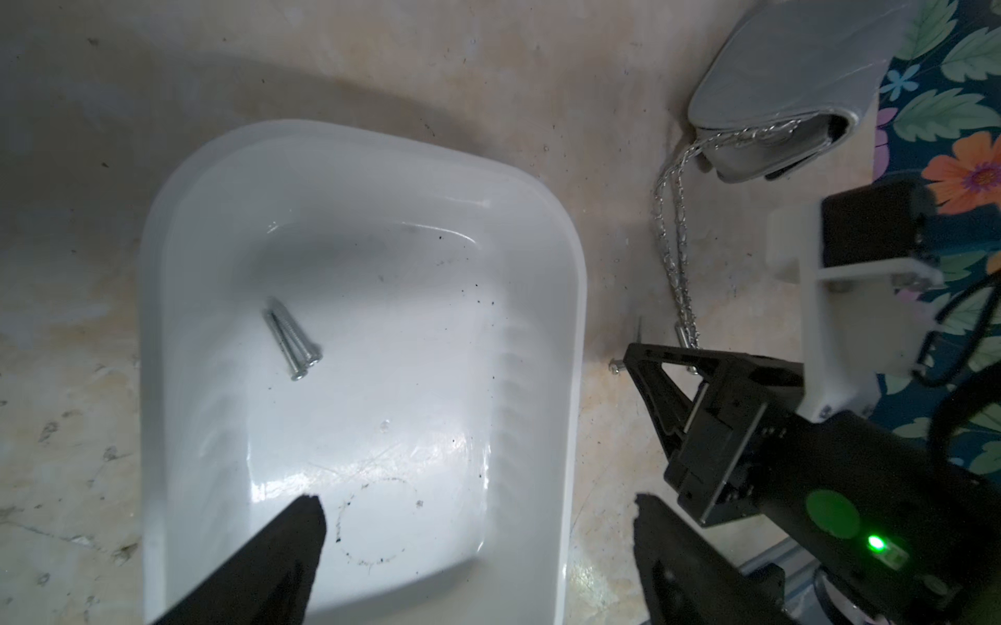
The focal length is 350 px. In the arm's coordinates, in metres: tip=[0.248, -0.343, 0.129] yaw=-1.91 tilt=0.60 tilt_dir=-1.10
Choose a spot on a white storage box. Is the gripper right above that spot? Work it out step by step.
White storage box: at (377, 141)
Going straight down, the gripper lands at: (401, 400)
Error right in the image ≈ -0.019 m
Error up in the image ≈ 0.109 m
Image right, in the arm's axes = (cos(yaw), sin(yaw)) = (cos(-1.91), sin(-1.91)) = (-0.333, -0.943)
Image up, in the arm's axes = (-sin(yaw), cos(yaw)) = (0.943, -0.333)
Move = error right * image right + error up * image up = -0.019 * (-0.333, -0.943) + 0.109 * (0.943, -0.333) = (0.109, -0.018) m
Goal = tip + move = (0.248, -0.343) + (0.109, -0.018) = (0.357, -0.361) m
Length of the move = sqrt(0.109^2 + (-0.018)^2) = 0.110 m
Lined up (within 0.02 m)? 0.110 >= 0.02, so no
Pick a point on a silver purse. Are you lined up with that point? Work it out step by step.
Silver purse: at (786, 82)
Going straight down, the gripper lands at: (401, 400)
Error right in the image ≈ 0.231 m
Error up in the image ≈ 0.180 m
Image right, in the arm's axes = (cos(yaw), sin(yaw)) = (cos(-1.91), sin(-1.91)) = (-0.333, -0.943)
Image up, in the arm's axes = (-sin(yaw), cos(yaw)) = (0.943, -0.333)
Move = error right * image right + error up * image up = 0.231 * (-0.333, -0.943) + 0.180 * (0.943, -0.333) = (0.093, -0.278) m
Goal = tip + move = (0.248, -0.343) + (0.093, -0.278) = (0.341, -0.621) m
Length of the move = sqrt(0.093^2 + (-0.278)^2) = 0.293 m
Lined up (within 0.02 m)? 0.293 >= 0.02, so no
